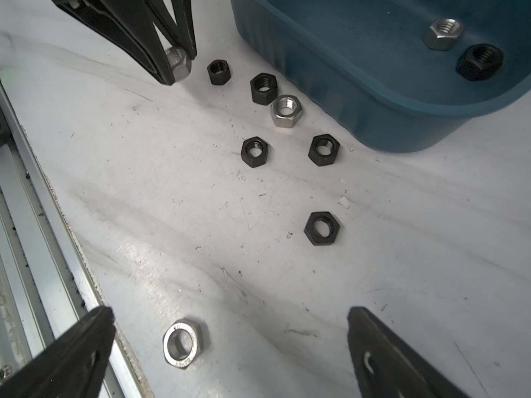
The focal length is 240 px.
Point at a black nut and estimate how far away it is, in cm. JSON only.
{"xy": [481, 60], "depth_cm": 19.4}
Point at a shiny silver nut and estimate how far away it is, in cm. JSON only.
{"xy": [445, 30], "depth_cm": 21.0}
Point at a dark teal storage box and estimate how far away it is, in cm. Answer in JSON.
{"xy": [337, 23], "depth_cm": 24.6}
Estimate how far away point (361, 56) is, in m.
0.226
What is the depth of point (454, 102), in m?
0.195
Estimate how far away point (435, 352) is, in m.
0.142
